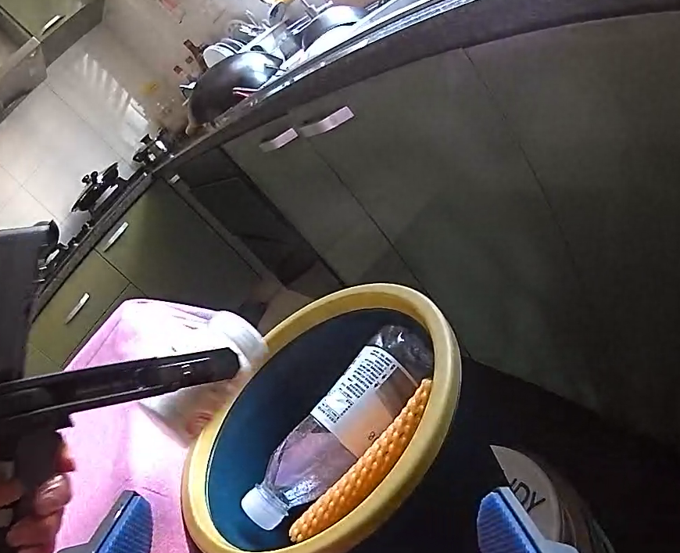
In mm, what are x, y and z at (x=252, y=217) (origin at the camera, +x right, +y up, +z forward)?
(-254, 180, 1412)

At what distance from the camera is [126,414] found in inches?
15.44

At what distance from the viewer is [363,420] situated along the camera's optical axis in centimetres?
31.7

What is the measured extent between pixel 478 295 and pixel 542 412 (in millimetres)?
309

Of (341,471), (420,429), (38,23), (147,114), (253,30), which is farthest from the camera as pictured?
(147,114)

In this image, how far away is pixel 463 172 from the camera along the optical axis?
1.882 ft

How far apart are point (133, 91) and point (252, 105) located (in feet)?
5.94

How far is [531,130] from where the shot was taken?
0.44 meters

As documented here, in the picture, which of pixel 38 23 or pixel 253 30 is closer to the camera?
pixel 253 30

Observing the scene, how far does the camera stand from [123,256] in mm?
1852

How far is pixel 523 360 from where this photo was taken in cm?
87.2

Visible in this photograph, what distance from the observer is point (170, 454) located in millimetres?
354

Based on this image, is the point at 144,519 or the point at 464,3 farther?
the point at 464,3

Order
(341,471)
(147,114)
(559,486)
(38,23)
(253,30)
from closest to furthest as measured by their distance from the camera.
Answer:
(341,471) → (559,486) → (253,30) → (38,23) → (147,114)

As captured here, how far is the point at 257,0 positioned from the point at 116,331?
135.2 cm

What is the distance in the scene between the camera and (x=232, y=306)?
209.0cm

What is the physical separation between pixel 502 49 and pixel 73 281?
6.092 ft

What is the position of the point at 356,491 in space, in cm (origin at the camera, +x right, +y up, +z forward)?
(1.1, -13.3, 27.9)

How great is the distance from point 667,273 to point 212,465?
1.567ft

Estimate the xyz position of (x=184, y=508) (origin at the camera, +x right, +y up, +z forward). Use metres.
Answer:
(-0.113, -0.165, 0.307)

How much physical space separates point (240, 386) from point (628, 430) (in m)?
0.70

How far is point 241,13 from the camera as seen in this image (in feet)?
5.08

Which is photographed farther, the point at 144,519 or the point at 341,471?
the point at 341,471
